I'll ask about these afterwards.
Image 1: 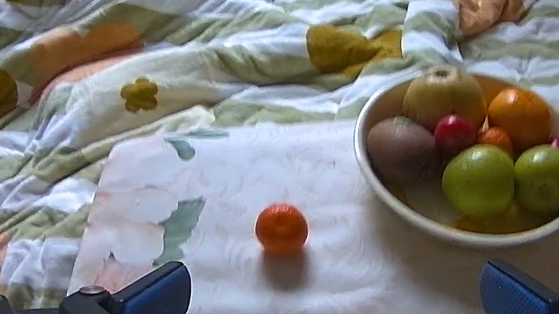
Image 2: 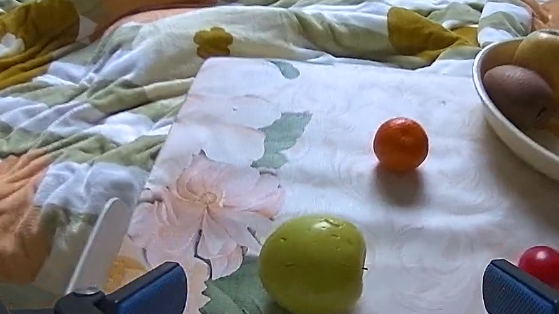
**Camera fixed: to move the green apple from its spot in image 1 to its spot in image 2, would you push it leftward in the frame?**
yes

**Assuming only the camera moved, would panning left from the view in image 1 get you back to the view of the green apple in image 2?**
no

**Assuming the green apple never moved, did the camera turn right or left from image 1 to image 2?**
right

